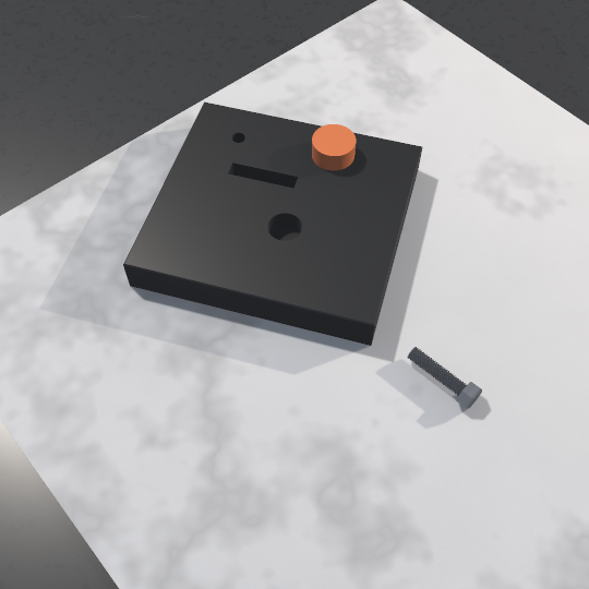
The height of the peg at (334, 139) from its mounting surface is 0.01m.
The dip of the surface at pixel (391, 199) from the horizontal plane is 0 deg.
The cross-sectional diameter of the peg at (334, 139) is 0.02m.
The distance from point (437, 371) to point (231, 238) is 0.10m.
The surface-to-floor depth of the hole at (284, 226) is 0.01m.
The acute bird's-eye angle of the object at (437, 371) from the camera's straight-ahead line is 48 deg.
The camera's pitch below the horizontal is 57 deg.
